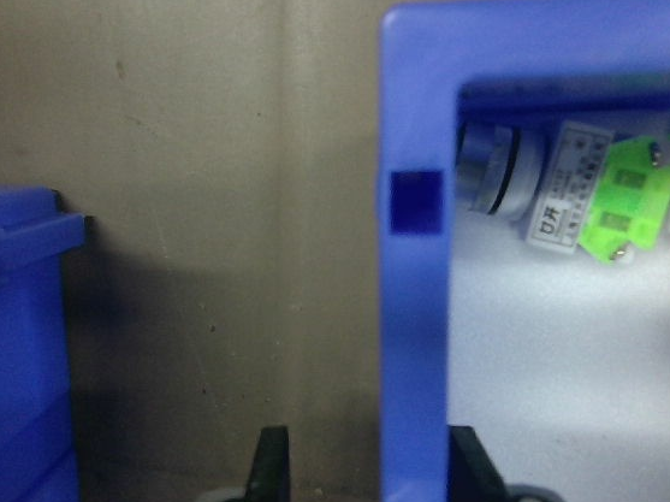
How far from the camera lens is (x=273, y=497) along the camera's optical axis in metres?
0.118

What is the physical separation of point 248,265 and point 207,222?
0.025 meters

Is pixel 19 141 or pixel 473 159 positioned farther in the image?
pixel 19 141

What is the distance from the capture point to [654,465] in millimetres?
214

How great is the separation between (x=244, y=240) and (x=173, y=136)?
0.051 metres

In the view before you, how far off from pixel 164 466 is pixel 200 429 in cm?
2.8

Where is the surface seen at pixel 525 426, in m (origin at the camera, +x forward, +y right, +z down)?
(0.217, 0.074, 0.069)

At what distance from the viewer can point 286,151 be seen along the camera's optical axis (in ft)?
0.728

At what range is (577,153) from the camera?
0.184m

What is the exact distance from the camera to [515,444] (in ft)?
0.719

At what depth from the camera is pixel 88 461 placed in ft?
0.873

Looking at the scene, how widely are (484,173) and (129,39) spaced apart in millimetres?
147

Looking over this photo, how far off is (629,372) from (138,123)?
0.703ft

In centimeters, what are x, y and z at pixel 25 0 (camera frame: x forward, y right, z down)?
(22.2, -12.4, -10.1)

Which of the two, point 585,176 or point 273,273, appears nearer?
point 585,176

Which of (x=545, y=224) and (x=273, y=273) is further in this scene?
(x=273, y=273)

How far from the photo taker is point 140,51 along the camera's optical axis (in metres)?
0.220

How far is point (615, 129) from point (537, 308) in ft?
0.222

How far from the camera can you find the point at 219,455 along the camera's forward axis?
0.257 metres

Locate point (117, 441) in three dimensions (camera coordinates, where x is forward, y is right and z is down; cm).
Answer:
(26.2, -10.4, 9.0)

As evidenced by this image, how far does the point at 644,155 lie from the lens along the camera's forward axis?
0.182 m
